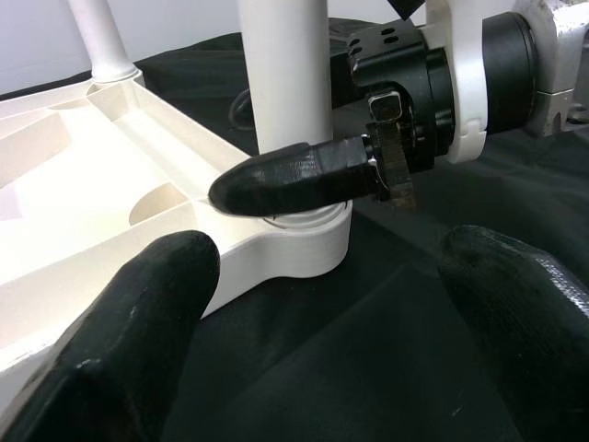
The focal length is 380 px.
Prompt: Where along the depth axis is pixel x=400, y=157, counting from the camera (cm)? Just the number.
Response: 13.4

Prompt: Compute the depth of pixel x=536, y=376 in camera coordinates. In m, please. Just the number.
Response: 0.065

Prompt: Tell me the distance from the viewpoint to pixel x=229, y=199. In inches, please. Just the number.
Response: 5.9

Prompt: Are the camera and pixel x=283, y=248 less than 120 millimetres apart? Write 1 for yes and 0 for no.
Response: 0

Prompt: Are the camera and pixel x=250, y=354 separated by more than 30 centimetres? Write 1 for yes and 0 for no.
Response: 0

